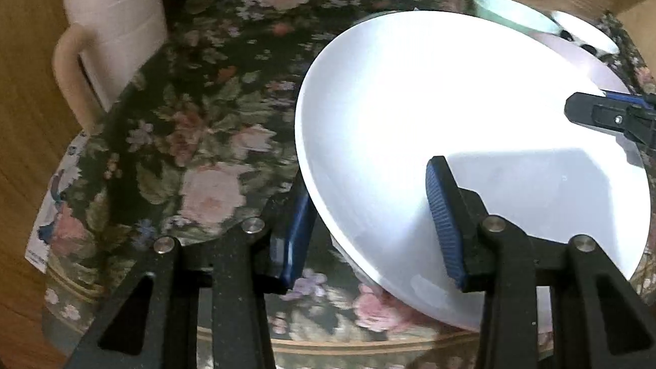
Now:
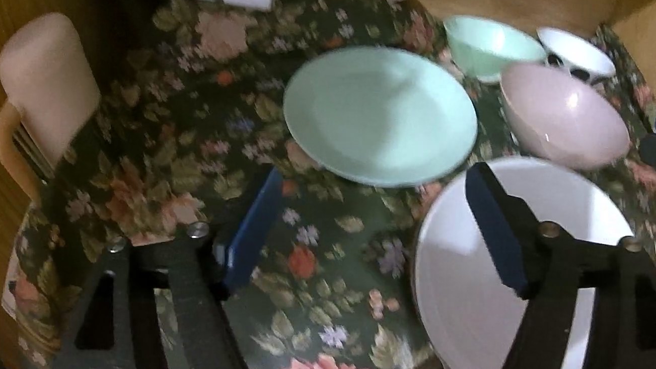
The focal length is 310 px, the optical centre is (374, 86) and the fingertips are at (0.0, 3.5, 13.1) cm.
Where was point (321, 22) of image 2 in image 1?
out of view
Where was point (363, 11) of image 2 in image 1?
out of view
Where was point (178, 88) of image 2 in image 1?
[234, 35]
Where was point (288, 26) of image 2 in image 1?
out of view
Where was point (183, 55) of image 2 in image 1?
[244, 4]
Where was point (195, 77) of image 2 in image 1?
[252, 26]
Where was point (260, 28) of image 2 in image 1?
out of view
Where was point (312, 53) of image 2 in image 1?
[361, 12]
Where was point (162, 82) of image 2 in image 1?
[218, 29]
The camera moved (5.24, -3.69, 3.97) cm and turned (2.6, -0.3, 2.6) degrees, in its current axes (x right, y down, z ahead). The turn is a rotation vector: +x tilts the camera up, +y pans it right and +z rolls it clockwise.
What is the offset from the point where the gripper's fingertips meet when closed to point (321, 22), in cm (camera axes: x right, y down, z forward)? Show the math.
In image 1: out of view, so can't triangulate
Depth by eye ≈ 30.8 cm
Right of the camera ≈ -5.4 cm
Down from the camera ≈ -6.6 cm
From the fingertips = (right, down, depth) − fingertips = (-5.4, -6.6, 30.8) − (0.0, 3.5, 13.1) = (-5.4, -10.1, 17.7) cm
Between the fingers? no
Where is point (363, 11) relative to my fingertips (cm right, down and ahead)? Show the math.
In image 1: out of view, so can't triangulate
Depth by eye ≈ 32.4 cm
Right of the camera ≈ -1.1 cm
Down from the camera ≈ -8.1 cm
From the fingertips = (right, down, depth) − fingertips = (-1.1, -8.1, 32.4) − (0.0, 3.5, 13.1) = (-1.1, -11.6, 19.3) cm
Between the fingers? no
